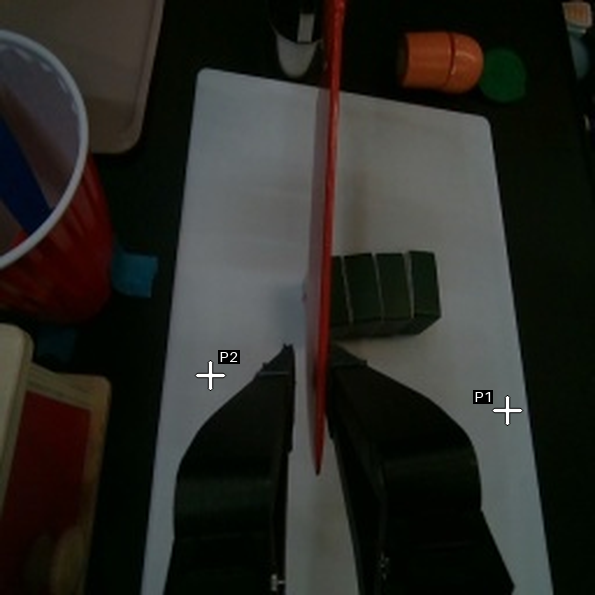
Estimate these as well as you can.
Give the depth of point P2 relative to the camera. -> 23.7 cm
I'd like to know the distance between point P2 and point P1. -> 20.7 cm
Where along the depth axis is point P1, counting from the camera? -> 25.0 cm
